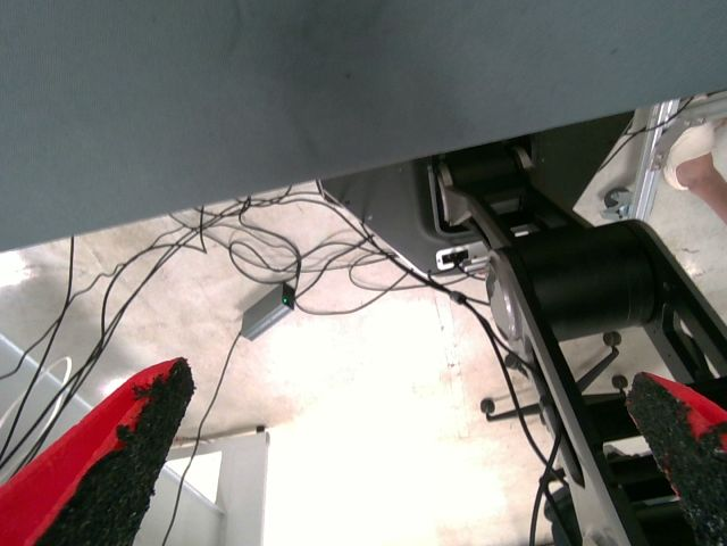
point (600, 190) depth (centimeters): 129
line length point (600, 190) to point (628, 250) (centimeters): 95
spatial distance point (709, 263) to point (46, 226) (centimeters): 188
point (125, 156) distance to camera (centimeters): 18
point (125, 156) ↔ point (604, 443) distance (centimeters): 39
